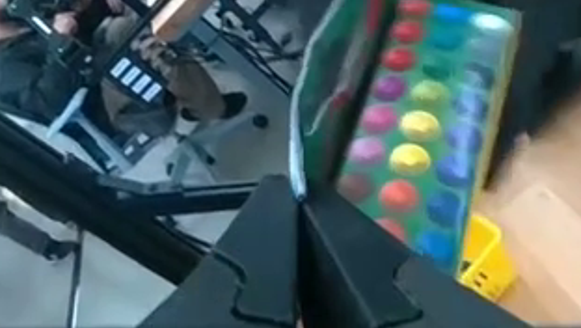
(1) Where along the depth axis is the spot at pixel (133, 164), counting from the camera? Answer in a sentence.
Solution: The camera's distance to the spot at pixel (133, 164) comes out to 2.53 meters.
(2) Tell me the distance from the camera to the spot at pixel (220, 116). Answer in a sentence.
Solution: Measured from the camera, the spot at pixel (220, 116) is 2.45 meters away.
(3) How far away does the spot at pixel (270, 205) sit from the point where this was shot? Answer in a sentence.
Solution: The spot at pixel (270, 205) has a depth from the camera of 0.09 meters.
